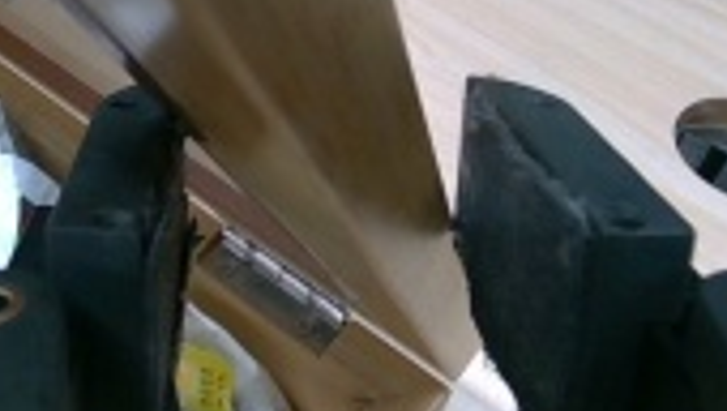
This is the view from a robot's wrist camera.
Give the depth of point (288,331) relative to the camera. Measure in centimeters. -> It's about 22.1 centimeters away.
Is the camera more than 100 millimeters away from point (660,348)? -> nope
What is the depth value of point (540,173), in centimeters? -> The depth is 8.3 centimeters.
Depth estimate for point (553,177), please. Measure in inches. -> Point (553,177) sits about 3.2 inches away.
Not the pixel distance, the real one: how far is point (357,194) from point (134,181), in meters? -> Roughly 0.022 meters.
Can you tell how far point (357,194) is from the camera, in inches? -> About 3.5 inches.
